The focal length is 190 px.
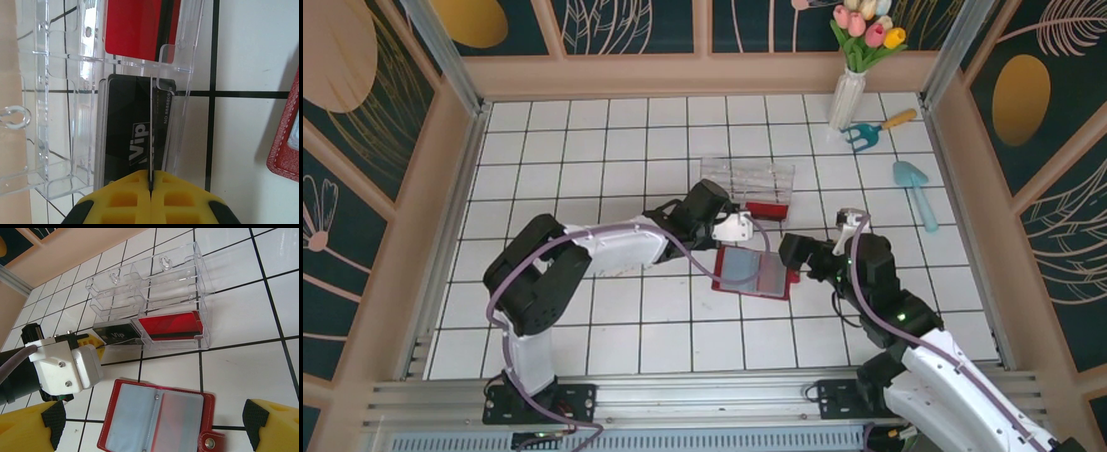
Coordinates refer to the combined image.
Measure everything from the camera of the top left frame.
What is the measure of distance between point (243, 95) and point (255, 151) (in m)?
0.033

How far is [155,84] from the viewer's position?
0.389 feet

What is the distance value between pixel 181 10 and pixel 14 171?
459 mm

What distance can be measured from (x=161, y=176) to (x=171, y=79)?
0.078 metres

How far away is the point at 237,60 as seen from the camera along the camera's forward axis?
10.9 centimetres

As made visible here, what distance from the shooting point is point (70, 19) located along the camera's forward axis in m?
0.229

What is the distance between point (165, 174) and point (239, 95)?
0.066m

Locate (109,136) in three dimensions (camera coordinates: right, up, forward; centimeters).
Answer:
(-2.3, -1.4, 10.9)

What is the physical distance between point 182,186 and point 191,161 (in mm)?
64

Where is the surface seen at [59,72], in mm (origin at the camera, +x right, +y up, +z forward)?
(-126, 58, 260)

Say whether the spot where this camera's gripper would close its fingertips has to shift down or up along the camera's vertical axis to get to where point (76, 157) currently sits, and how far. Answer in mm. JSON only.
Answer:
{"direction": "down", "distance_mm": 26}

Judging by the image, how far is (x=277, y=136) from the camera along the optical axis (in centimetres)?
9.3

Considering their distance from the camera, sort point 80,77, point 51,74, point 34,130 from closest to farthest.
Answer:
point 80,77, point 51,74, point 34,130

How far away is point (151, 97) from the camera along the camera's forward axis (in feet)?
0.383

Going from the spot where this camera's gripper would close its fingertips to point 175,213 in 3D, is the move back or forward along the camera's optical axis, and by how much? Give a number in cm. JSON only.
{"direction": "back", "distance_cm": 3.5}

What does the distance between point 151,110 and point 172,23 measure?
0.203 feet

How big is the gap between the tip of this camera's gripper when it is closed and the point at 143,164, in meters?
0.036

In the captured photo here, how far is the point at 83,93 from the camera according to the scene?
22.4 cm

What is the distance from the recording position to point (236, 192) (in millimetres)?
116

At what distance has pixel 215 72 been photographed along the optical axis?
11.8 cm

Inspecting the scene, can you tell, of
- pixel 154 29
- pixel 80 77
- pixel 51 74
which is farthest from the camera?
pixel 51 74

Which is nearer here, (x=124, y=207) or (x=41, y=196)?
(x=124, y=207)

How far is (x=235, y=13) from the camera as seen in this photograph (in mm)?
108

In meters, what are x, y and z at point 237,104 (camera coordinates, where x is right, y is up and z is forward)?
(0.054, 0.005, 0.112)

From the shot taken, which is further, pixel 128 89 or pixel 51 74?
pixel 51 74

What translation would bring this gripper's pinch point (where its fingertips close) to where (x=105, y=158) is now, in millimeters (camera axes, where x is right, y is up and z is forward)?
(-27, 7, 17)

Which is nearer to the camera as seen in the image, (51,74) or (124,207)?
(124,207)
